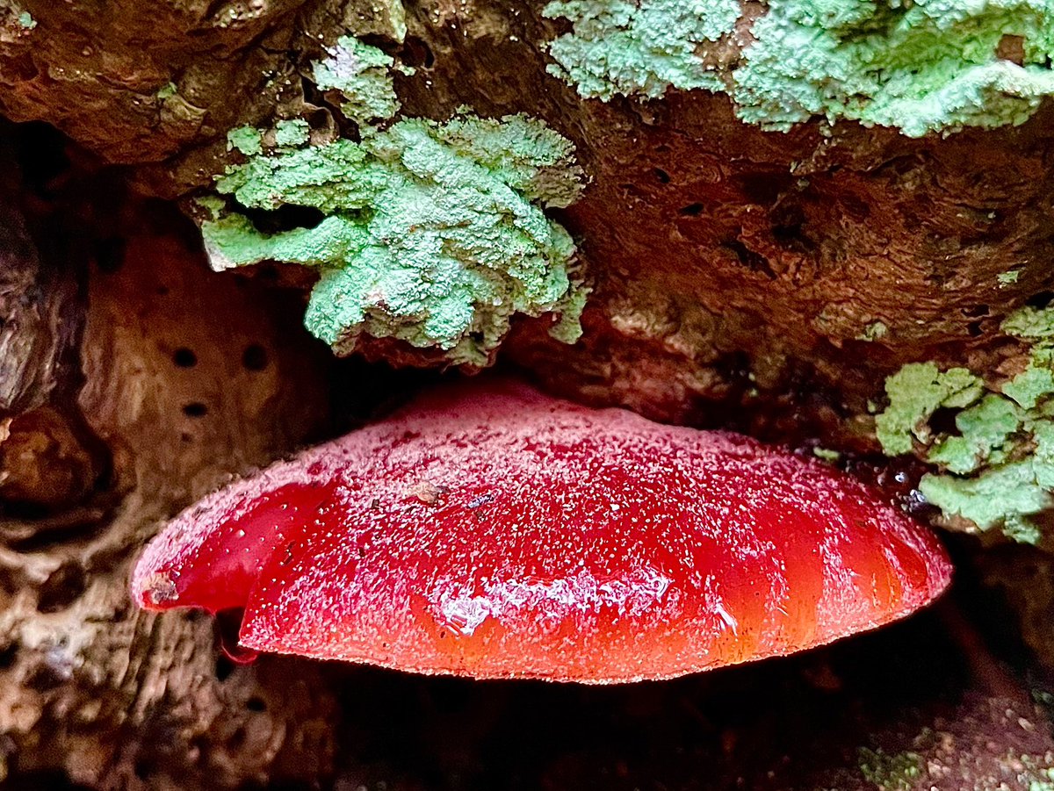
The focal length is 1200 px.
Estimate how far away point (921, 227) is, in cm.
15.0
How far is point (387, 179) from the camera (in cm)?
16.0
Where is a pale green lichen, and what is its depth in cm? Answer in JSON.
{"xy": [415, 227], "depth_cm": 16.0}
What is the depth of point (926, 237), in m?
0.150
